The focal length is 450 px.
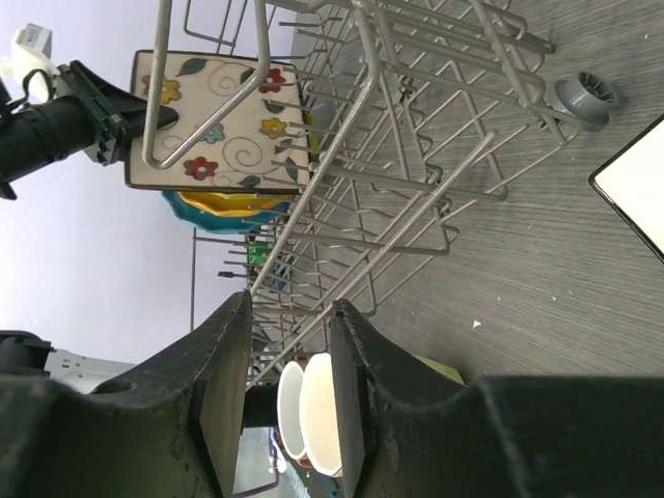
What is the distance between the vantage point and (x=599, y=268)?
26.6 centimetres

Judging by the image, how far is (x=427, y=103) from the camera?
430 millimetres

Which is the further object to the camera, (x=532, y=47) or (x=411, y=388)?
(x=532, y=47)

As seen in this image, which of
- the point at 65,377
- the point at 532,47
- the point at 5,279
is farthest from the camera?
the point at 5,279

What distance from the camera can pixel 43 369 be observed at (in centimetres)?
52.3

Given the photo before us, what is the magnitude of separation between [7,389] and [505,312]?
1.078 feet

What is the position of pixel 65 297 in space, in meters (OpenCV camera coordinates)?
(-0.500, 0.090, 0.801)

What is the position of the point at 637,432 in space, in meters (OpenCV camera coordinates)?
(0.022, 0.013, 0.034)

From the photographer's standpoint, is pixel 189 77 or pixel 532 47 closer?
pixel 532 47

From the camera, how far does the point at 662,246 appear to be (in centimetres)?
21.8

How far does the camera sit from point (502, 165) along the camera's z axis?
13.40 inches

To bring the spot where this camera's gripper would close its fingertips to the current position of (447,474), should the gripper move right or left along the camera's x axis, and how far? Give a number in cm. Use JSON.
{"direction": "right", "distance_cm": 2.6}

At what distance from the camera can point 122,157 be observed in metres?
0.485

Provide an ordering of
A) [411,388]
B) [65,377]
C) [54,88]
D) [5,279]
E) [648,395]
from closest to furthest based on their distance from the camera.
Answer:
[648,395]
[411,388]
[54,88]
[65,377]
[5,279]

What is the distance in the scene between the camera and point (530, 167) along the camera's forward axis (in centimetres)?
31.5

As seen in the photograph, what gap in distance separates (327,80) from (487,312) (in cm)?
40.4

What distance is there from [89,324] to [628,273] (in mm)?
860

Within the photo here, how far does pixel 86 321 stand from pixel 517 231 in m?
0.796

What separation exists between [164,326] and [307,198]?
2.452 ft

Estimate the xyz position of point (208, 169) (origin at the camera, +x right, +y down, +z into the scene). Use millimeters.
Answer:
(-141, -90, 498)

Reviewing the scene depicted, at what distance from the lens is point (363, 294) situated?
0.506 meters

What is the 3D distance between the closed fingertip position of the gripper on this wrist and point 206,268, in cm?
78.9

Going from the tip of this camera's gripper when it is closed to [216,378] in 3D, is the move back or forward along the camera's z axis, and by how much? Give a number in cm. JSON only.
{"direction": "back", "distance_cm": 6.7}

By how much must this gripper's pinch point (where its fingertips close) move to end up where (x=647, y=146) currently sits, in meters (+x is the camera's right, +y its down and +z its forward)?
(0.166, -0.067, 0.078)

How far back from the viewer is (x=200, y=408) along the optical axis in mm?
68

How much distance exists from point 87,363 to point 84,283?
12.26 inches

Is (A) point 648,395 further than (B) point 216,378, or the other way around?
(B) point 216,378
